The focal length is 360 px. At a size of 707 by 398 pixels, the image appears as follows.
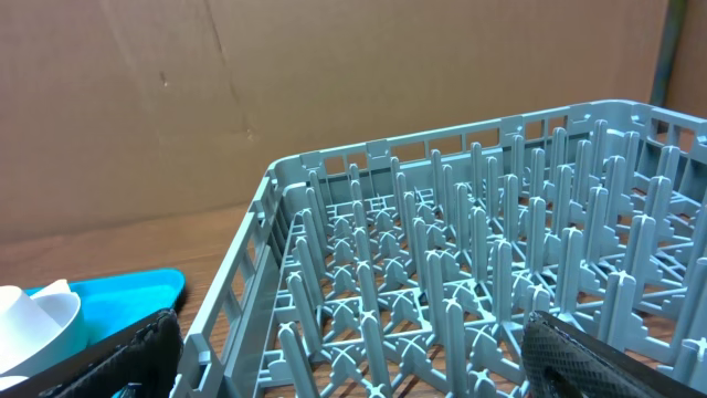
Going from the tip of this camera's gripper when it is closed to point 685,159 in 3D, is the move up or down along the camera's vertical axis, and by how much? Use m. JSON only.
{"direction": "up", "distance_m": 0.075}

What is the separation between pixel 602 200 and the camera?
0.32 m

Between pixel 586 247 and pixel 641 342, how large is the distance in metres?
0.11

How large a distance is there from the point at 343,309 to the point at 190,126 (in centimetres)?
42.8

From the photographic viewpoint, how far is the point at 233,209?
63.3cm

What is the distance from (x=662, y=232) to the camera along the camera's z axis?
35.4cm

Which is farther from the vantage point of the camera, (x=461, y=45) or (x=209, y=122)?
(x=209, y=122)

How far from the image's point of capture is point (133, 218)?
0.66 metres

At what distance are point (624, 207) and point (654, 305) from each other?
0.494 ft

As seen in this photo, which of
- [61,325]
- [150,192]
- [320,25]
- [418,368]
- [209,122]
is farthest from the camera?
[150,192]

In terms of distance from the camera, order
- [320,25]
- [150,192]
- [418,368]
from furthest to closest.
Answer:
[150,192], [320,25], [418,368]

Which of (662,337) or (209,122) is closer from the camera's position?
(662,337)

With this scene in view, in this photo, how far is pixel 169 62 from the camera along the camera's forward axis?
0.54 meters

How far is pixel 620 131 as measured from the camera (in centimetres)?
47.6

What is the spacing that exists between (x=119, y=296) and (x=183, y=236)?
145mm

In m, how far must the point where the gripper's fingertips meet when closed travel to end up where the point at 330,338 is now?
0.23

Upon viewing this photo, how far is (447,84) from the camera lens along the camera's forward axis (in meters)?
0.56

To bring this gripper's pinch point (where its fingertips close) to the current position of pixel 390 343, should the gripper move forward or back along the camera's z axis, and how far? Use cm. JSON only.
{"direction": "forward", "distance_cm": 18.3}

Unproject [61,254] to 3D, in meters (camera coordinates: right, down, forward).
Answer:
(-0.481, 0.095, 0.590)

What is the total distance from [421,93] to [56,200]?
668mm

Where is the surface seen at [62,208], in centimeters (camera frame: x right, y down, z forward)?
(-52.6, 2.0, 64.7)

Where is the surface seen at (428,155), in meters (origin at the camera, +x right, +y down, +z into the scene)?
(0.110, -0.060, 0.507)

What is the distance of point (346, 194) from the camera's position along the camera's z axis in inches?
20.69

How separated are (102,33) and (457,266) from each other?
0.58m

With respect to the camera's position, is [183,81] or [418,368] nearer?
[418,368]

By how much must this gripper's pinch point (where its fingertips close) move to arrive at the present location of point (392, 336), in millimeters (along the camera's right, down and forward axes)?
(32, 71, 179)

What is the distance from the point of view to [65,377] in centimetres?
6.0
